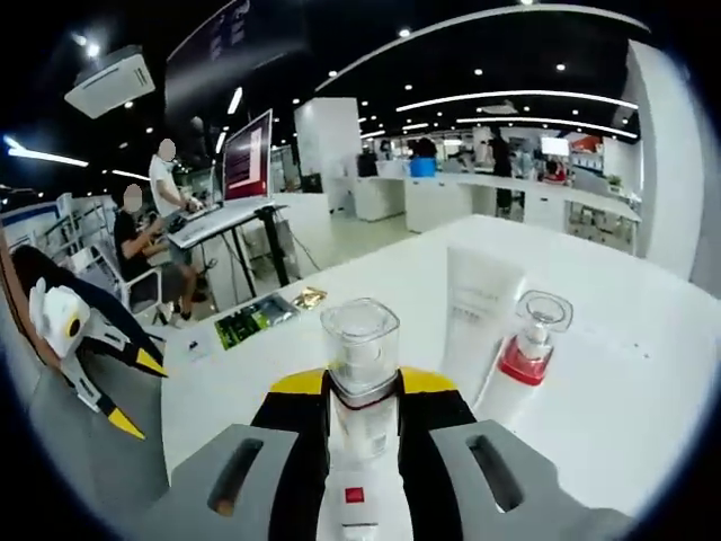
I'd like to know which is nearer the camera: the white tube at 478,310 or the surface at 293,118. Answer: the white tube at 478,310
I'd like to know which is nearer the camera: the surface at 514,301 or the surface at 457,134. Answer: the surface at 514,301
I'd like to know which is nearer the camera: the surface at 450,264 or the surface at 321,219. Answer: the surface at 450,264
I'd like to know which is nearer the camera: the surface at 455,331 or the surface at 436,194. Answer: the surface at 455,331
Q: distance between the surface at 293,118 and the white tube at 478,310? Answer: ~563.5 centimetres
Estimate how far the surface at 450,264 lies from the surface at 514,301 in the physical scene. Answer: ~5.2 centimetres
